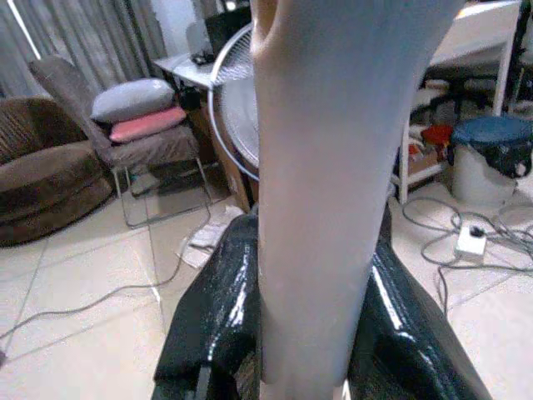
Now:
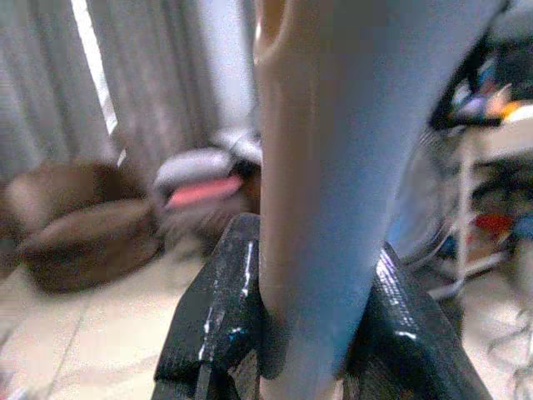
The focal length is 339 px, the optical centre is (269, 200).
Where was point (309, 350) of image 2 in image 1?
moved
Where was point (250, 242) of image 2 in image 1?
on the gripper
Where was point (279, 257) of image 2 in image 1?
on the gripper
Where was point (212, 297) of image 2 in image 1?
on the gripper
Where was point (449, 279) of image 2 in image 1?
hidden
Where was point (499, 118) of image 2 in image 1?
hidden
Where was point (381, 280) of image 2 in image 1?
on the gripper
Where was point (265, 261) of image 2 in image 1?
on the gripper
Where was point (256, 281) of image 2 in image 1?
on the gripper
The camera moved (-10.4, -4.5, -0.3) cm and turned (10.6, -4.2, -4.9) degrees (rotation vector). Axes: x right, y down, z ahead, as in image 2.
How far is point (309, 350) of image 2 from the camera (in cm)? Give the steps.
Same point in image 1: it moved, so can't triangulate
Estimated depth: about 6.3 cm
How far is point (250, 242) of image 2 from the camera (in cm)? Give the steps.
Same point in image 1: it moves with the camera, so can't triangulate
Estimated depth: about 6.9 cm
